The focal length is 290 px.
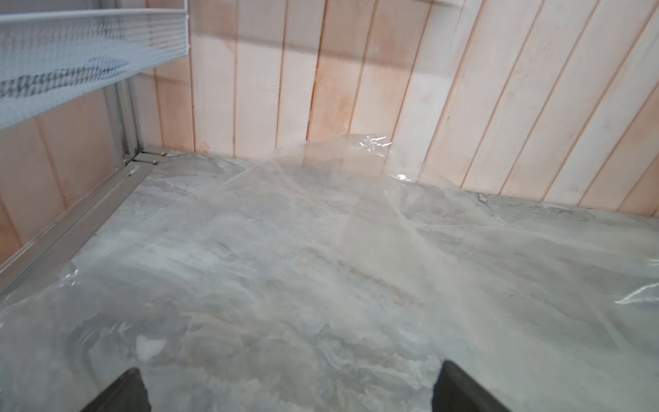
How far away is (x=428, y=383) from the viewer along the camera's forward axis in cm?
21.9

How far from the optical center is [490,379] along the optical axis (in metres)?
0.23

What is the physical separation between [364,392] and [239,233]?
0.599 feet

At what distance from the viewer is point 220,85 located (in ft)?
1.43

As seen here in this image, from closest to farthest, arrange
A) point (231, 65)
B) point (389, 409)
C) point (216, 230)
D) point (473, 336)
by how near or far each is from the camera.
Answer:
1. point (389, 409)
2. point (473, 336)
3. point (216, 230)
4. point (231, 65)

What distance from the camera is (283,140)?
481 mm

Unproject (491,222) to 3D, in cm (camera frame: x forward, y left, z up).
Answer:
(41.8, -20.8, -2.1)

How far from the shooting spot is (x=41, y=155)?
298 mm

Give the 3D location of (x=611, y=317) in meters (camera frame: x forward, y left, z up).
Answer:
(0.314, -0.263, -0.099)

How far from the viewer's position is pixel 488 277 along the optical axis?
0.33m

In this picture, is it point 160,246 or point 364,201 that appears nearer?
point 160,246

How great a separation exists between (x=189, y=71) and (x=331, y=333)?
403mm

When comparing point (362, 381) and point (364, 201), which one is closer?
point (362, 381)

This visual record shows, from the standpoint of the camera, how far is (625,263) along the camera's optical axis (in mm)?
398

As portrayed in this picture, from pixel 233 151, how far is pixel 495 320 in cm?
41.1

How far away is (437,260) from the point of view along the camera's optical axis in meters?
0.33

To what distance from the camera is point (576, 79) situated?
46.3cm

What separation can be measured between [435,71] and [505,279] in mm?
281

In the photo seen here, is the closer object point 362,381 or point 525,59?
point 362,381

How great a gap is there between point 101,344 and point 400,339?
222 mm

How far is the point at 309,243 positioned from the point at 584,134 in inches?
18.68

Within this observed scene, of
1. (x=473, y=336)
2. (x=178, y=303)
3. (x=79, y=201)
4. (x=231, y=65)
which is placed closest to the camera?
(x=178, y=303)

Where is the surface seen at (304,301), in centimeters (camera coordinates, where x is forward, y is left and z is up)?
(25.3, 2.3, -7.7)
